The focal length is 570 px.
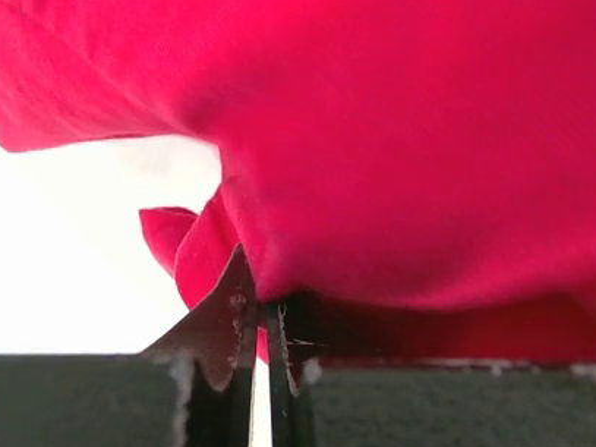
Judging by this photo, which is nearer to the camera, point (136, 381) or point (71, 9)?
point (136, 381)

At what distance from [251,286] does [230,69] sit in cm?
4.3

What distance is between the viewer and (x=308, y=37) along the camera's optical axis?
7.8cm

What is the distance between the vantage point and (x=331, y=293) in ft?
0.34

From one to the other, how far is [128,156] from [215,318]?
27.4cm

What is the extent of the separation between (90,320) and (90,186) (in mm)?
82

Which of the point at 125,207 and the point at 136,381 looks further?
the point at 125,207

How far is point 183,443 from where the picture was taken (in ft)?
0.12

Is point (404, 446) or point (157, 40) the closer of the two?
point (404, 446)

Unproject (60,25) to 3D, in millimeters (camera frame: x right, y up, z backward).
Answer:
(-46, 38, -106)

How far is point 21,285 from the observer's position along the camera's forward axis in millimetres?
331

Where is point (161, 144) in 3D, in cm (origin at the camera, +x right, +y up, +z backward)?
(-8.5, 5.0, -35.3)

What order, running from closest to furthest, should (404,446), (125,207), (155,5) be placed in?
(404,446)
(155,5)
(125,207)

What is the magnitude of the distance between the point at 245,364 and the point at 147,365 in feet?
0.14

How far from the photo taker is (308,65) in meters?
0.08

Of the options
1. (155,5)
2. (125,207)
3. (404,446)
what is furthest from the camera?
(125,207)

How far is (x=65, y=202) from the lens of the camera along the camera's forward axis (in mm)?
335

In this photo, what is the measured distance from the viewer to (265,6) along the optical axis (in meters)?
0.08

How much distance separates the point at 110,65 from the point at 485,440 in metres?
0.09

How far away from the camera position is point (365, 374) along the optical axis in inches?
1.37

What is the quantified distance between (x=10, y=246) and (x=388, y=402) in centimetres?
34.0

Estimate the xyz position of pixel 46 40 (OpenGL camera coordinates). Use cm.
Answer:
(-5.2, 3.8, -11.2)

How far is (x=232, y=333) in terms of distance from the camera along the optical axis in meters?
0.09
